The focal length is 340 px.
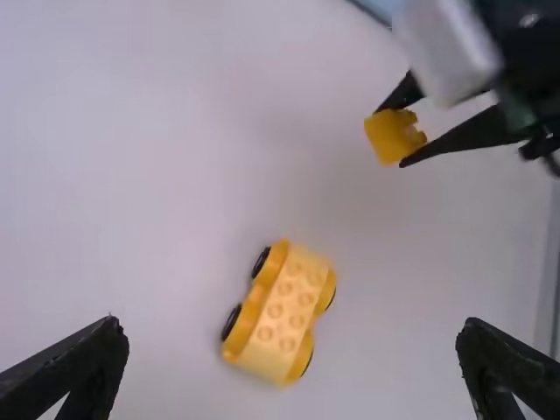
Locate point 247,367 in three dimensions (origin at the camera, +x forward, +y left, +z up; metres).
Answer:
(0.221, 0.026, -0.100)

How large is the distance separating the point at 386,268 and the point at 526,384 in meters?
0.239

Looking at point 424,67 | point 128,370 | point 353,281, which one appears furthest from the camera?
point 353,281

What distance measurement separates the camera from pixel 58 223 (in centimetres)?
23.8

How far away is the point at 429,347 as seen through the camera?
0.946ft

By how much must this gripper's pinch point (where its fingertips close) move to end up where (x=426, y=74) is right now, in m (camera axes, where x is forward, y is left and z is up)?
(0.032, -0.052, 0.086)

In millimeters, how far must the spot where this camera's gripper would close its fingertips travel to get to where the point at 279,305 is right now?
133

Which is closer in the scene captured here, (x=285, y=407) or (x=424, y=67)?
(x=424, y=67)

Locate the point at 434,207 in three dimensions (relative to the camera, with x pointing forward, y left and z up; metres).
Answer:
(0.344, -0.148, 0.006)

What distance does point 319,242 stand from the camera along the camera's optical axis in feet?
0.959

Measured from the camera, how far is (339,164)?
328mm

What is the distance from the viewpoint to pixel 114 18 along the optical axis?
0.311 m

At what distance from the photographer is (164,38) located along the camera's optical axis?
1.049 feet

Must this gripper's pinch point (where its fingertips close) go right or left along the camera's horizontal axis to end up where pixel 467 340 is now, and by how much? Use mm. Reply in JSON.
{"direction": "right", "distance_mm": 47}

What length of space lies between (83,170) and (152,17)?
172mm

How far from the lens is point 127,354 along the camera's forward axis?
9.7 centimetres

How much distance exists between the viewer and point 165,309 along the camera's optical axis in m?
0.239

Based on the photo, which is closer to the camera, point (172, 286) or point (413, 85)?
point (413, 85)

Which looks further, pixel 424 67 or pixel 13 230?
pixel 13 230

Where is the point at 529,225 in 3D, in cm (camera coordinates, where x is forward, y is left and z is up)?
(37.6, -27.0, -1.3)

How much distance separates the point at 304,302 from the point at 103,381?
0.158 meters

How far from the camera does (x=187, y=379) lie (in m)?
0.228

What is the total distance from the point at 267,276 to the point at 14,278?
0.164m

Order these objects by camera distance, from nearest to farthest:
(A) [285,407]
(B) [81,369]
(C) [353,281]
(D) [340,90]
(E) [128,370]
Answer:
(B) [81,369]
(E) [128,370]
(A) [285,407]
(C) [353,281]
(D) [340,90]

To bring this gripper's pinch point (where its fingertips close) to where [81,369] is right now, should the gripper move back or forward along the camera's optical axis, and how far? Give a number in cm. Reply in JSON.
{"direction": "back", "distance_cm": 1.9}

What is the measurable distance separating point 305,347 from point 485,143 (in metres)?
0.162

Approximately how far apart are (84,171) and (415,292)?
0.950ft
